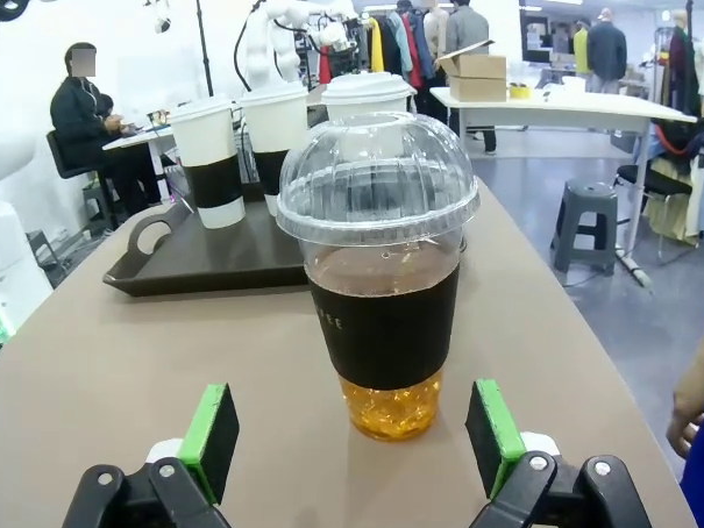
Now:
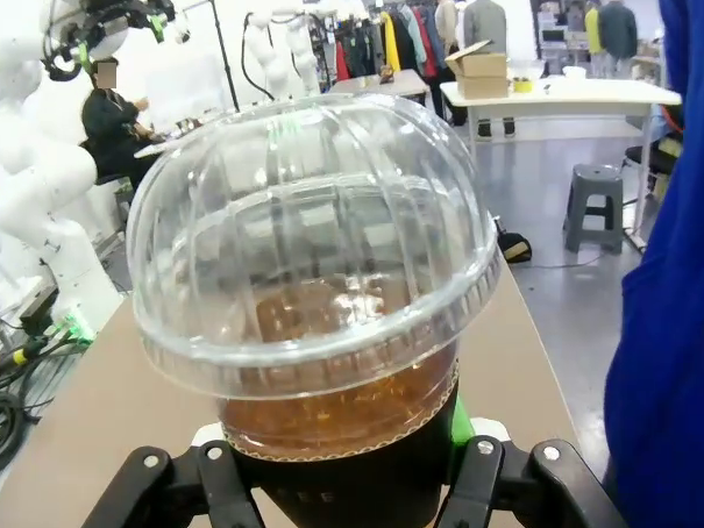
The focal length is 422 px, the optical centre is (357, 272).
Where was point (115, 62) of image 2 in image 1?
[93, 48]
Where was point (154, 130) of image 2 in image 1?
[125, 124]
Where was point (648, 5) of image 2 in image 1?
[635, 29]
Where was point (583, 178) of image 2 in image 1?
[576, 194]
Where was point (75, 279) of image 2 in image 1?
[1, 271]
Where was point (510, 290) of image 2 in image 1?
[565, 307]
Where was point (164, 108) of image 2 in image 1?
[137, 100]
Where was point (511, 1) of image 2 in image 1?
[501, 17]
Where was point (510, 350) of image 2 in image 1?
[586, 397]
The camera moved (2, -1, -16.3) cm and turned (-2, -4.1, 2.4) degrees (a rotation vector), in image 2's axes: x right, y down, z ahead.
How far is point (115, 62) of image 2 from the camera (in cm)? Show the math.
Same point in image 1: (93, 48)
Lens distortion: too large to triangulate
Depth ≈ 235.3 cm
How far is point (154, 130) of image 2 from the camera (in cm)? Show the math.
Same point in image 1: (125, 124)
Lens distortion: too large to triangulate
Depth ≈ 246.3 cm
